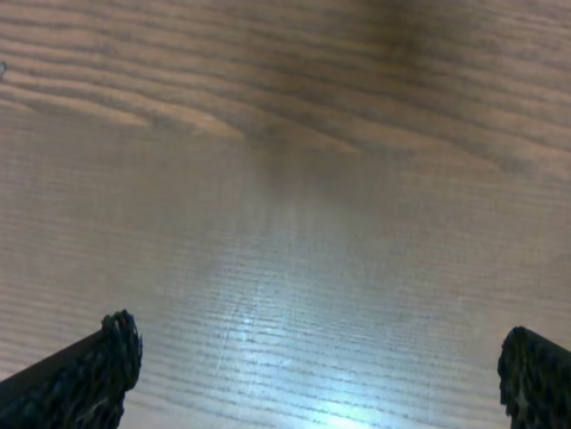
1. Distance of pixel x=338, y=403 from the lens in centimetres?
around 24.7 cm
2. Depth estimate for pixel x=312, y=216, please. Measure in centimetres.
around 24.5 cm
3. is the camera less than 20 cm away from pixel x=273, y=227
no
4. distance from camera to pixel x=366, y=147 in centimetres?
around 24.1 cm
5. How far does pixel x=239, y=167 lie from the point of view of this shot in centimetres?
around 24.9 cm
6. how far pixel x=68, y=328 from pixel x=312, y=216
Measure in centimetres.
around 17.5 cm
